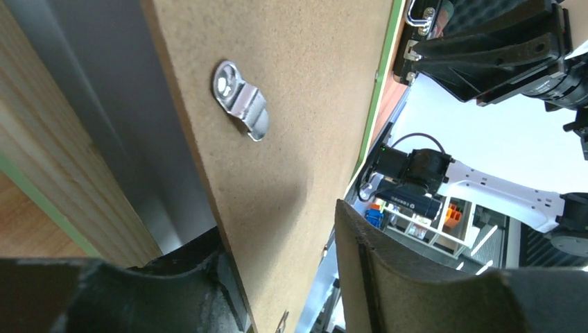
From the tips of the fingers, how far is it to the board near (291, 104)? Reply in plain English.
The gap is 2.2 inches.
Relative to the gripper, how far over to the left or right is the wood rail near (48, 160)? Reply in plain English.
Approximately 2.7 inches to the left.
Distance of the wood rail near (48, 160) from the lens? Reply in plain English.
3.3 inches or so.
